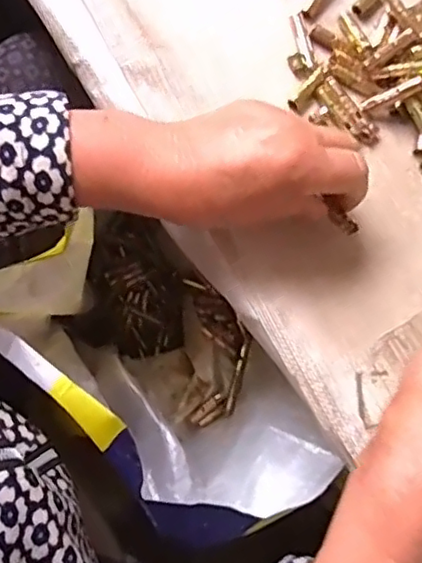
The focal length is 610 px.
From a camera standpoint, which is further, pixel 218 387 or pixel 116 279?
pixel 116 279

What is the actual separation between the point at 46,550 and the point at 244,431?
0.29 metres

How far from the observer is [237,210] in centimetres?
32.5

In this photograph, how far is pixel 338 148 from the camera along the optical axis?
32.4 cm

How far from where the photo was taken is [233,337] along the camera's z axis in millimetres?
624

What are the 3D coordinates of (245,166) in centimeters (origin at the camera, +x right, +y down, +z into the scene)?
(1.7, -5.8, 30.7)

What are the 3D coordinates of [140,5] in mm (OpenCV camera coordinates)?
(-48, -187, 403)

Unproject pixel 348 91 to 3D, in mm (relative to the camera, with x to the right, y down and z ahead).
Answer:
(90, -125, 406)

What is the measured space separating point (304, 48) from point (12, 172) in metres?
0.22

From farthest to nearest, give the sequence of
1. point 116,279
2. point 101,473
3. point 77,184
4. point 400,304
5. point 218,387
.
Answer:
point 116,279 → point 218,387 → point 101,473 → point 400,304 → point 77,184

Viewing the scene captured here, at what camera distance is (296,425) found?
577 mm

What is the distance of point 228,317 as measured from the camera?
2.067ft

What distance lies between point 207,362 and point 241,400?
0.05 meters

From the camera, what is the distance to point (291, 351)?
14.44 inches

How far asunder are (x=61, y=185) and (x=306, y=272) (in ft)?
0.51

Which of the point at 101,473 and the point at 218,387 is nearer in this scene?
the point at 101,473

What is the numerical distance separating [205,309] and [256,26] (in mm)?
305

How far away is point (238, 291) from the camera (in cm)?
36.9

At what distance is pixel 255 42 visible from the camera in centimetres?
41.0

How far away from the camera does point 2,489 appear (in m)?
0.31

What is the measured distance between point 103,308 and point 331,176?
428 mm

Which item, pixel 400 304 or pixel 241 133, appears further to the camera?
pixel 400 304

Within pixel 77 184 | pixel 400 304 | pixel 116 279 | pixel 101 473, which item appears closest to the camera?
pixel 77 184
